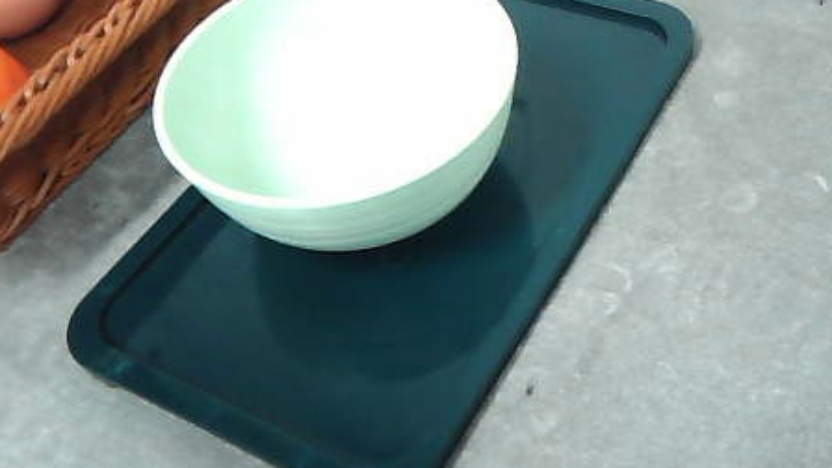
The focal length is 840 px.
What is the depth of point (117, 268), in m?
0.341
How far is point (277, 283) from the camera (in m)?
0.331
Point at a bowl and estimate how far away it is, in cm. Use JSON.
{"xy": [331, 108], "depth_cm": 35.7}
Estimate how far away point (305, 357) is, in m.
0.309
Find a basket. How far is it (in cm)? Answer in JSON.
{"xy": [95, 62], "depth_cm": 33.2}
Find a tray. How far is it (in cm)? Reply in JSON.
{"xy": [344, 364], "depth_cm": 30.6}
